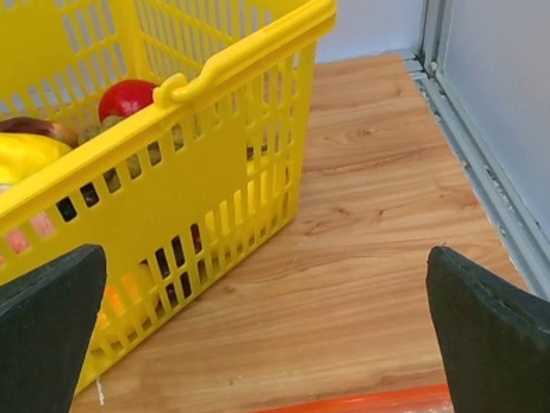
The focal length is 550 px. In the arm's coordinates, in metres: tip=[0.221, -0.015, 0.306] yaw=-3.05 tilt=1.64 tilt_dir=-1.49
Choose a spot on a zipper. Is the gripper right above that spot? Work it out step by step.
Zipper: pixel (435, 395)
Where the gripper would land: below the image
Error right in the image ≈ 0.104 m
Error up in the image ≈ 0.089 m
Image right, in the arm's axes = (cos(yaw), sin(yaw)) = (cos(-3.05), sin(-3.05)) = (-0.996, -0.091)
Image up, in the arm's axes = (-sin(yaw), cos(yaw)) = (0.091, -0.996)
Move = error right × image right + error up × image up = 0.104 × (-0.996, -0.091) + 0.089 × (0.091, -0.996) = (-0.095, -0.098) m
New position = tip + move = (0.221, -0.015) + (-0.095, -0.098) = (0.126, -0.113) m
Distance to move = √((-0.095)² + (-0.098)²) = 0.136 m
Lined up (within 0.02 m)? 0.136 ≥ 0.02, so no
